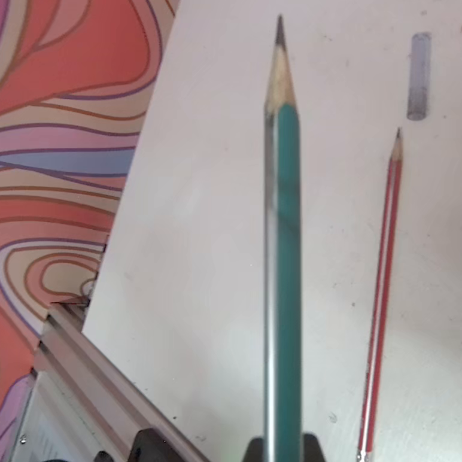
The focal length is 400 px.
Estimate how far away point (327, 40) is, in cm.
28.5
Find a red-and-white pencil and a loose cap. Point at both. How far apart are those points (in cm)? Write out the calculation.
Red-and-white pencil: at (382, 306), depth ≈ 22.6 cm
Loose cap: at (419, 75), depth ≈ 23.5 cm
Difference in the image plane ≈ 12.6 cm
Depth difference = 23.5 − 22.6 = 0.9 cm
Total distance = √(difference in the image plane² + depth difference²) = √(12.6² + 0.9²) = 12.6 cm
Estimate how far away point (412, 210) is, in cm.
22.6
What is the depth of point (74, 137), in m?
0.434
